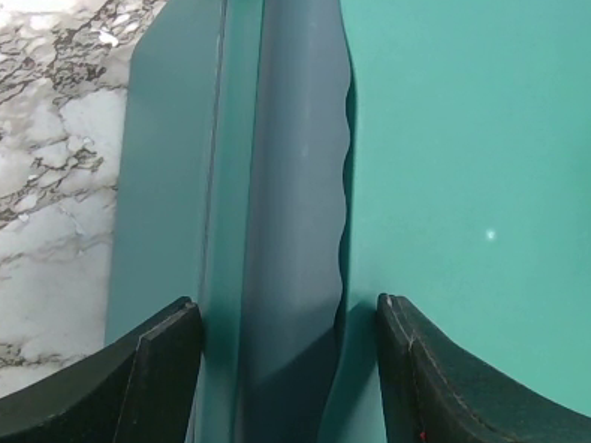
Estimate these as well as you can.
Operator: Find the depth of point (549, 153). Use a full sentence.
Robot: Point (549, 153) lies at roughly 19.0 cm from the camera.
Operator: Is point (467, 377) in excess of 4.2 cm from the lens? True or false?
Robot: true
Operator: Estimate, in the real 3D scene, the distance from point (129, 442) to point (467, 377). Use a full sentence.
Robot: distance from point (129, 442) to point (467, 377) is roughly 5.3 cm
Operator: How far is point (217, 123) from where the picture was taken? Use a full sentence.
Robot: Seen from the camera, point (217, 123) lies at a depth of 15.3 cm.
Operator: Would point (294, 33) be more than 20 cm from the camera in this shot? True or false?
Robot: false
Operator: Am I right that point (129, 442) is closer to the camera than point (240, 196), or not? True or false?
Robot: true
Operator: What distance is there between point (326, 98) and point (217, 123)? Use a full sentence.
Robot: Going straight from point (326, 98) to point (217, 123) covers 3.0 cm.
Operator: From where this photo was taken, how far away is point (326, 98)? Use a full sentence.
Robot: Seen from the camera, point (326, 98) lies at a depth of 14.5 cm.
